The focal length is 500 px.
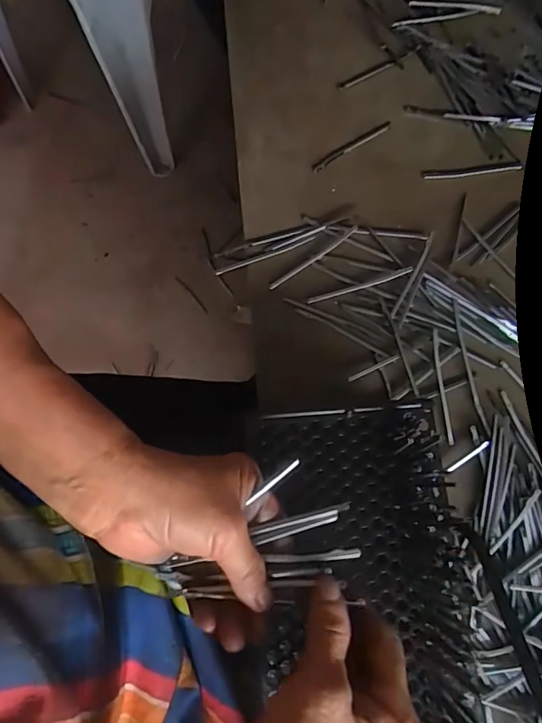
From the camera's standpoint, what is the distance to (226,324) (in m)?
1.02

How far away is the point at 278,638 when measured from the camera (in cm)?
33.2

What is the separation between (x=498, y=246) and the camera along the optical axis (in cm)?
50.5

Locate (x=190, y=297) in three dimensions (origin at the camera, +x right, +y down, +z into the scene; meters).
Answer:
(-0.169, -0.135, 1.043)

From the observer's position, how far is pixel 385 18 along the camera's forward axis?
57.6 cm

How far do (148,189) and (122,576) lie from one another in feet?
2.96

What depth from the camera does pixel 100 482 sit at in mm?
255

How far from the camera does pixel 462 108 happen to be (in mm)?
551

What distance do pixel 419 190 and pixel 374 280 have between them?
0.12 meters

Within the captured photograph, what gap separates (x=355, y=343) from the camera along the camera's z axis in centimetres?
47.4

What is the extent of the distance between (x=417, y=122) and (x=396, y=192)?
0.10 metres

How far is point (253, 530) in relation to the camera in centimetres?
30.0

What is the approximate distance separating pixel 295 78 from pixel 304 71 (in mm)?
13

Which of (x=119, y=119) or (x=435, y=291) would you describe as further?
(x=119, y=119)

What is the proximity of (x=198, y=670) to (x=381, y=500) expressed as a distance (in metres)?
0.20

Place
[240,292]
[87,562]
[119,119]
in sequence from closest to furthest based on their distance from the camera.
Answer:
[87,562], [240,292], [119,119]

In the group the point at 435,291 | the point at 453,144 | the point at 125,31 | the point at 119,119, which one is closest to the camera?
the point at 435,291

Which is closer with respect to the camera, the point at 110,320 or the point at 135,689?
the point at 135,689

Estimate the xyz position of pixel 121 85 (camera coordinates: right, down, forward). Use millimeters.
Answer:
(-267, -492, 883)

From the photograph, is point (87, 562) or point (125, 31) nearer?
point (87, 562)

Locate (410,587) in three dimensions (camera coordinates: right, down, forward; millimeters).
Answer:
(95, 154, 337)

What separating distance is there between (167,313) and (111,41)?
0.48m

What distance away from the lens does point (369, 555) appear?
1.127 ft
